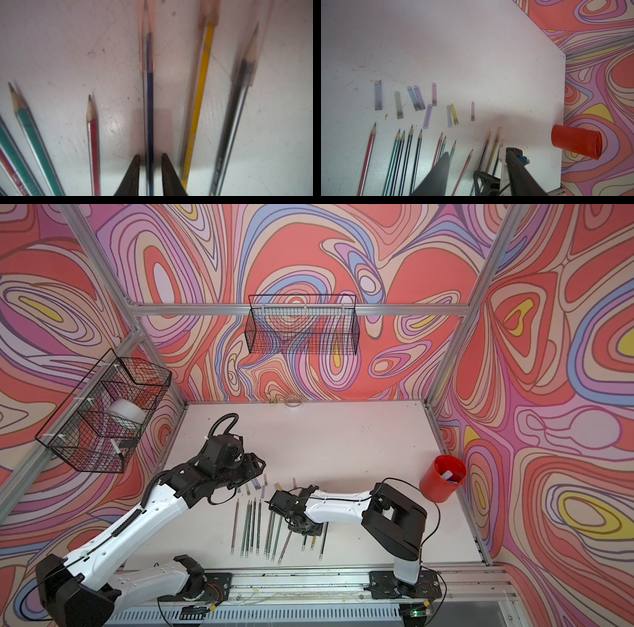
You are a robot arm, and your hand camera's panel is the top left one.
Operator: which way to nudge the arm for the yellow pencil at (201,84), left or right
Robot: right
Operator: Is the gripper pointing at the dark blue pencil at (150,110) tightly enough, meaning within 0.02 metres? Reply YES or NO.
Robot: NO
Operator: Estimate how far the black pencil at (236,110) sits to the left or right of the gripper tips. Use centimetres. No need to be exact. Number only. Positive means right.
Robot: +6
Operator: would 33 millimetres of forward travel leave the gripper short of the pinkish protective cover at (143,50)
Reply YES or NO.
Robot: NO
